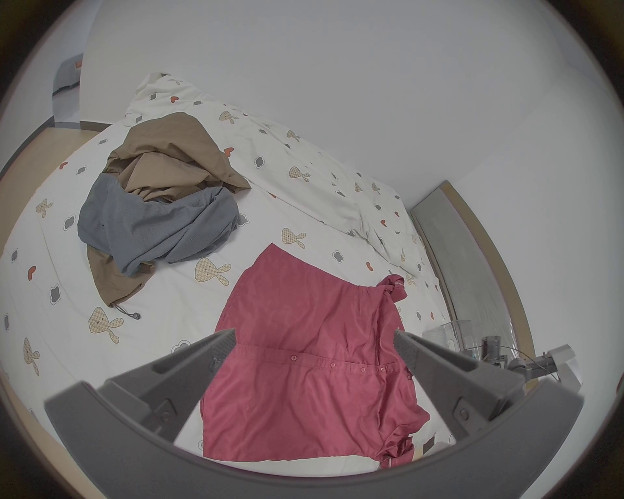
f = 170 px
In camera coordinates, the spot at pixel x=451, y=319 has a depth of 78.6 centimetres.
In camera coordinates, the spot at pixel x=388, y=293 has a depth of 50.0 centimetres.
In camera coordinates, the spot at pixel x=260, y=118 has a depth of 71.9 centimetres.
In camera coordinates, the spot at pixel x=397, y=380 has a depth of 36.1 centimetres.
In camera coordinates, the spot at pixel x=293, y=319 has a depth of 36.3 centimetres.
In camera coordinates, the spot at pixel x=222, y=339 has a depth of 7.7 centimetres.
